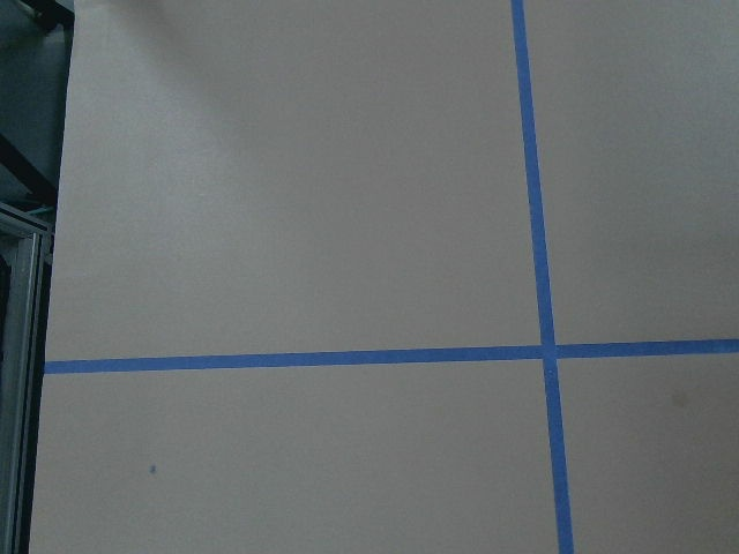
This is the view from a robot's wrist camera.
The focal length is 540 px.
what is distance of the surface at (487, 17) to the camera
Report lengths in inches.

17.8 inches

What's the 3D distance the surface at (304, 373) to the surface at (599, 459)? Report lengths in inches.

8.8 inches

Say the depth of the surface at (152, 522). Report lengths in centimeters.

40.4 centimeters

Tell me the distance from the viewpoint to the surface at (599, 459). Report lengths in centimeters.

37.9 centimeters

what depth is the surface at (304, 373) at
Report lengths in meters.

0.413 meters

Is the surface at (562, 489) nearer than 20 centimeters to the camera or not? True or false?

False

